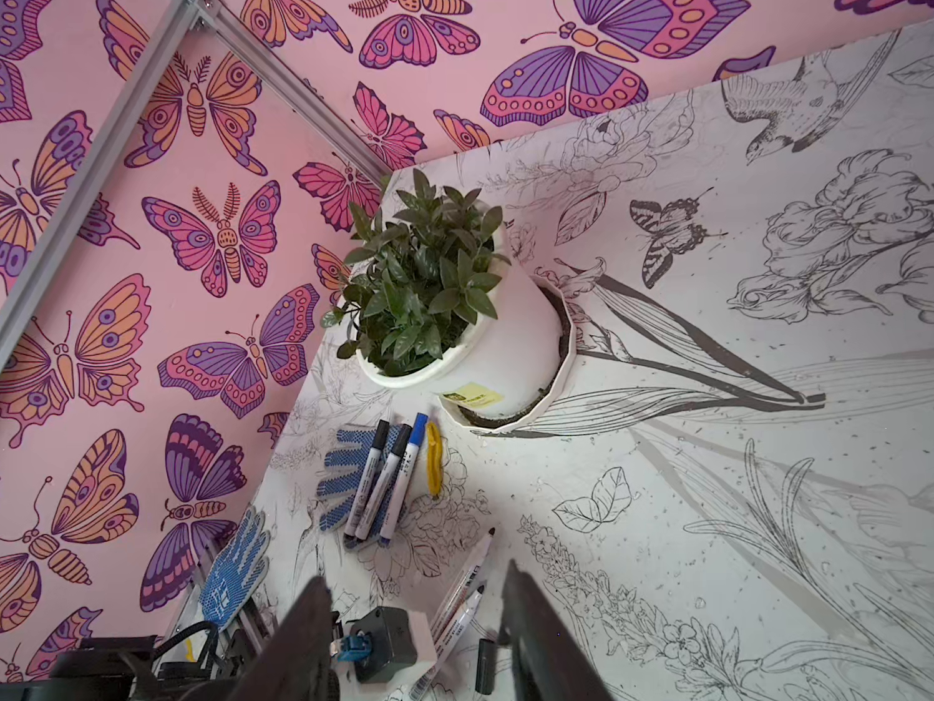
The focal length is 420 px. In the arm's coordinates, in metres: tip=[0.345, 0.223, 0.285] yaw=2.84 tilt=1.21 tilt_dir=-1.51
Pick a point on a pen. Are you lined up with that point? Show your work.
Pen: pixel (420, 421)
Where the gripper would land, going straight down: (712, 640)
Gap right in the image: about -0.216 m
Gap up in the image: about 0.205 m
Image right, in the arm's axes = (cos(yaw), sin(yaw)) = (cos(2.84), sin(2.84)) = (-0.955, 0.297)
Image up, in the arm's axes = (-sin(yaw), cos(yaw)) = (-0.297, -0.955)
Move = gap right * image right + gap up * image up = -0.216 * (-0.955, 0.297) + 0.205 * (-0.297, -0.955) = (0.145, -0.260) m
Target = tip + move = (0.345, 0.223) + (0.145, -0.260) = (0.490, -0.037) m
Length of the move = sqrt(0.145^2 + (-0.260)^2) = 0.298 m
Lined up (within 0.02 m)? 0.298 >= 0.02, so no
